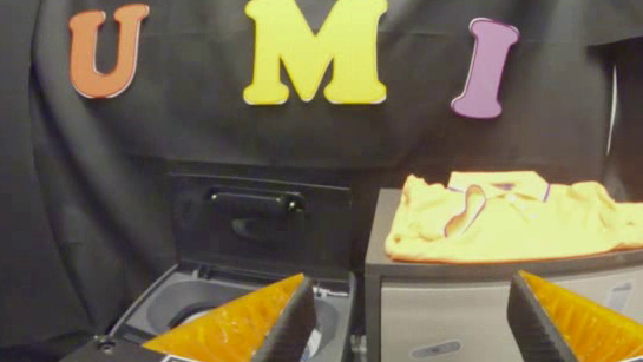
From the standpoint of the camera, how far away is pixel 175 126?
993mm

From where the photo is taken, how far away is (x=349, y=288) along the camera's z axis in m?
0.686

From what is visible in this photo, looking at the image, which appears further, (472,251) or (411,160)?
(411,160)

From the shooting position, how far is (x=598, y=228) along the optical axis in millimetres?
370

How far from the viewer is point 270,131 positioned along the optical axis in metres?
0.981

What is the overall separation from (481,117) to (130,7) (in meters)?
1.043

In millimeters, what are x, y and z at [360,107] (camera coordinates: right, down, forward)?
(95, -210, 937)

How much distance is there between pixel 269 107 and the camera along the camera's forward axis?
0.960 meters

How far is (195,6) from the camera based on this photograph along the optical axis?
865 millimetres

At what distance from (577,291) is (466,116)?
2.189ft

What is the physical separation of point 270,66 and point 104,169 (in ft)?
2.128

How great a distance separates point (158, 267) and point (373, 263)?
1003 mm

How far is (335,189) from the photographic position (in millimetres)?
655

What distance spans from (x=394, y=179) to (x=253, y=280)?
476 mm

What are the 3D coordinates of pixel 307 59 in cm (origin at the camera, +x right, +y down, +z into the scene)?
(-4.5, -33.8, 89.7)

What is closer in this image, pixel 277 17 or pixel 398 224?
pixel 398 224

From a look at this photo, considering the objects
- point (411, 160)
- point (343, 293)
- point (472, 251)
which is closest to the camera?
point (472, 251)

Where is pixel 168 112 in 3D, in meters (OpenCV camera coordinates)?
(-0.435, -0.196, 0.978)

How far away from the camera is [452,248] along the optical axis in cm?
36.9

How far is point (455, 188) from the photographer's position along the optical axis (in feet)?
1.878

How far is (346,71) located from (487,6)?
424 mm

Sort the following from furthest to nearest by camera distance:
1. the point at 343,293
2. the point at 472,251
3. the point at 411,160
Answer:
the point at 411,160, the point at 343,293, the point at 472,251

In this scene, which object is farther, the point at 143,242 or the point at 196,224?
the point at 143,242
